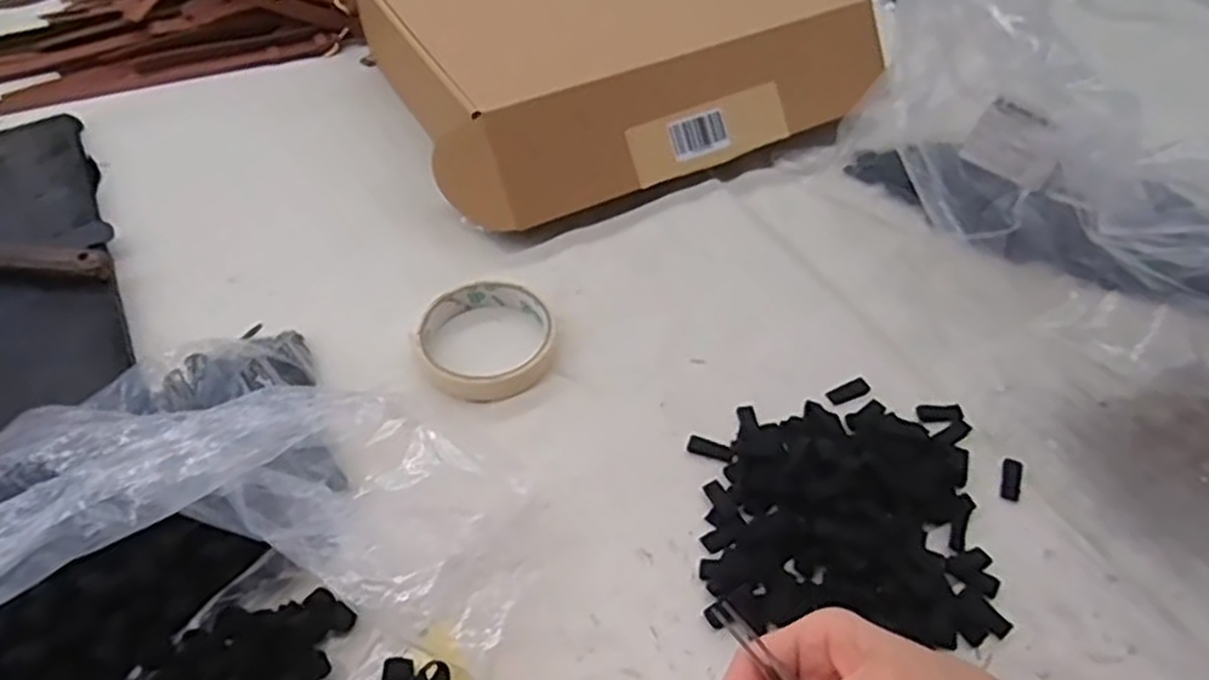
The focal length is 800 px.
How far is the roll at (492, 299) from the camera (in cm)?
49.2
